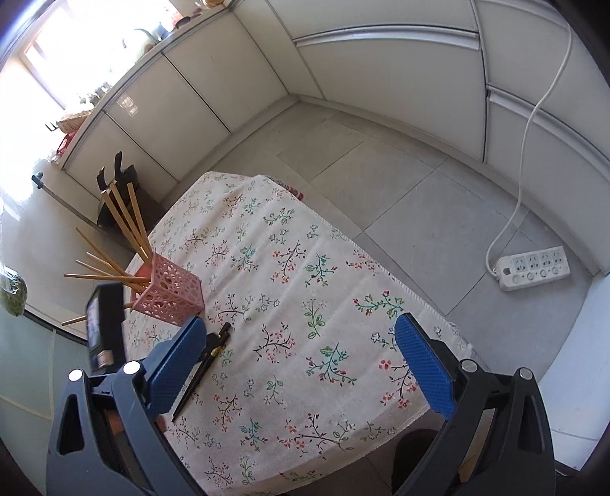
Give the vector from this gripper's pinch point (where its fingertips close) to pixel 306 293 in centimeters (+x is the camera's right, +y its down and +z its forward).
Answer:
(0.5, 1.2, 14.2)

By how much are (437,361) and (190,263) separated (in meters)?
0.434

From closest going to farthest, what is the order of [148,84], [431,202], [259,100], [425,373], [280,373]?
[425,373] < [280,373] < [431,202] < [148,84] < [259,100]

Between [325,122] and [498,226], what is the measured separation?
0.830 m

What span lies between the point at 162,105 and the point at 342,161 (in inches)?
36.86

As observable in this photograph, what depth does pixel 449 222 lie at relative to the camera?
19.27 inches

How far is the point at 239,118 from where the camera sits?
1.113 meters

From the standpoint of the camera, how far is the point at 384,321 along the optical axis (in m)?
0.216

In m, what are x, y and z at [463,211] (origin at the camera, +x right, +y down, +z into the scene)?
(0.406, -0.103, 0.482)

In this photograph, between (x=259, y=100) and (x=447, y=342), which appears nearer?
(x=447, y=342)

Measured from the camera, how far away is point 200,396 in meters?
0.266

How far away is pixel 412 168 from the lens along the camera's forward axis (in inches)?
24.11

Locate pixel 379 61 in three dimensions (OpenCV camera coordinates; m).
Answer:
(0.207, -0.509, 0.445)

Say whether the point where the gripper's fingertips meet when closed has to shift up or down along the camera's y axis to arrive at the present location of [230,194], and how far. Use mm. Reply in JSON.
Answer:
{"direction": "up", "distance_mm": 154}

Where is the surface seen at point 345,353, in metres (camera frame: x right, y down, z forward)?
(0.044, 0.102, 0.218)

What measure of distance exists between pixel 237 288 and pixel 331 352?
0.168m

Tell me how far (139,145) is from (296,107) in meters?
0.891

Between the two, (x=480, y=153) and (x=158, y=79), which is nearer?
(x=480, y=153)

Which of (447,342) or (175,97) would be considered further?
(175,97)

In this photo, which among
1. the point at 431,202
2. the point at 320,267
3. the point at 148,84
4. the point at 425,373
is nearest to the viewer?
the point at 425,373

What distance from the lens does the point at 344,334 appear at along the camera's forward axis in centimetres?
22.9

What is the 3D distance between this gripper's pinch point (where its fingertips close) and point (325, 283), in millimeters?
140

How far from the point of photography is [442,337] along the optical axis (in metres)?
0.187

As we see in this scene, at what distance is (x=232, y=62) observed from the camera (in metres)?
0.867

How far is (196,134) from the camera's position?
1.050 m

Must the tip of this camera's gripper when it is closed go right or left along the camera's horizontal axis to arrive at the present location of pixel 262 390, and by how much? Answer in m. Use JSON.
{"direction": "left", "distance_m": 0.046}

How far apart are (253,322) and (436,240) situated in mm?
445
